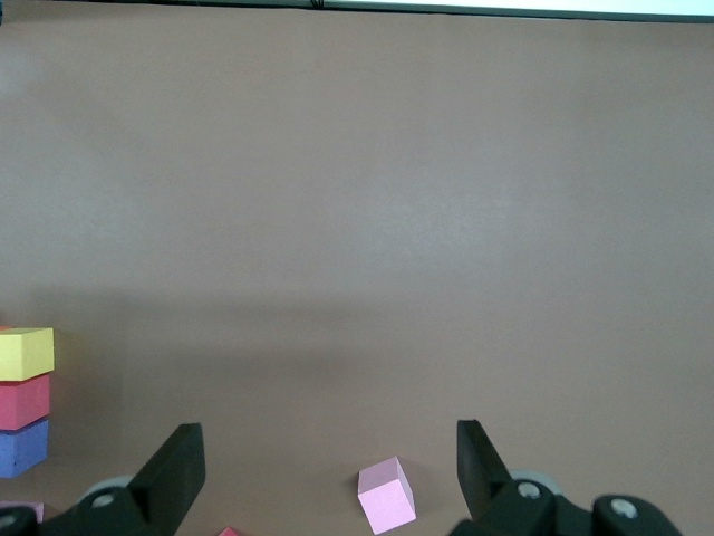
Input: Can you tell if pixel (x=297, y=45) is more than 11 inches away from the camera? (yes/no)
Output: Yes.
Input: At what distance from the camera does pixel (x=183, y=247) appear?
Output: 24.7 inches.
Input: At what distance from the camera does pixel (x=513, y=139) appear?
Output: 23.9 inches.
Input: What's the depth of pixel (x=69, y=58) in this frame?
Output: 24.5 inches.
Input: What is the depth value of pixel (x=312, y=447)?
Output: 24.9 inches.
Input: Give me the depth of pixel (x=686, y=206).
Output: 23.8 inches.
